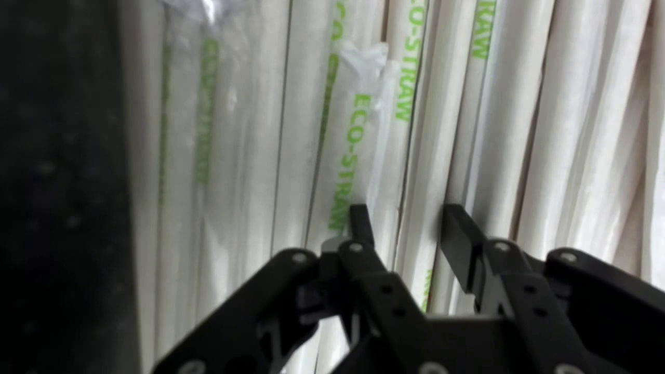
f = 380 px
The range from the camera to the countertop at 62,156 is 5.7 centimeters.
In camera coordinates, the point at 486,318 has a depth of 9.6 centimeters.
From the viewpoint of this photo, the point at 489,324 is 9.4 centimeters away.
Seen from the camera, the point at 179,217 lies at a depth of 14.5 centimeters.
The countertop at 62,156 and the point at 486,318 are 9.6 centimeters apart.
From where the picture was taken, the point at 225,330 is about 8.9 centimeters away.
The estimated distance from the point at 225,330 to the point at 179,217 is 7.0 centimeters.
Seen from the camera, the point at 580,110 lies at a depth of 14.5 centimeters.
